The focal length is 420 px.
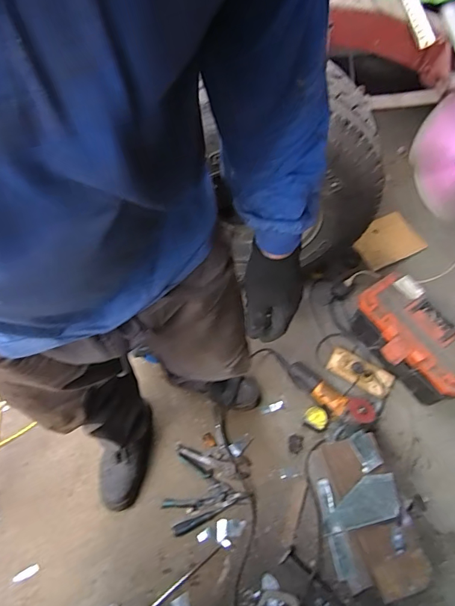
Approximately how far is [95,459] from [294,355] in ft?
2.24

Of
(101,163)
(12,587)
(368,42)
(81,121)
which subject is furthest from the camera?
(368,42)

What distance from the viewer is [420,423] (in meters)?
1.36

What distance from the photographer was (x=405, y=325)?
4.178 ft

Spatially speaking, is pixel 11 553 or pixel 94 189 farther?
pixel 11 553

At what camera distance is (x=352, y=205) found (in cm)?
115.9

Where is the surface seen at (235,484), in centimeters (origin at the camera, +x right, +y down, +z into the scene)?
(2.1, 50.8, 118.0)

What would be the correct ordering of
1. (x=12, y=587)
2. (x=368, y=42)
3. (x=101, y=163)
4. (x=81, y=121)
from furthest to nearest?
1. (x=368, y=42)
2. (x=12, y=587)
3. (x=101, y=163)
4. (x=81, y=121)

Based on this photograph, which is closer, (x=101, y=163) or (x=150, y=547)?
(x=101, y=163)

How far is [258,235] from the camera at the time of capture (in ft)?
1.75

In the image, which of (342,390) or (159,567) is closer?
(159,567)

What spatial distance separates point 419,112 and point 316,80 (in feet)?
5.62

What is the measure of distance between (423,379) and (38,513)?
1140 millimetres

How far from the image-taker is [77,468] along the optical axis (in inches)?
47.32

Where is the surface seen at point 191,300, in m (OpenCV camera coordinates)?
(-0.048, -0.004, 0.561)

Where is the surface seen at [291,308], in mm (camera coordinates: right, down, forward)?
(88, 8, 580)

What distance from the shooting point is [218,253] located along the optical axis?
23.31 inches

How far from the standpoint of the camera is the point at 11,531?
1111 mm

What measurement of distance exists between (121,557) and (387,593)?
2.116 feet

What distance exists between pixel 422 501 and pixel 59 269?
49.76 inches

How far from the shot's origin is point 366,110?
1033 mm

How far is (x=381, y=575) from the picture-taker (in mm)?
908

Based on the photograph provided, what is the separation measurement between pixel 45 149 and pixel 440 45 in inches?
57.29
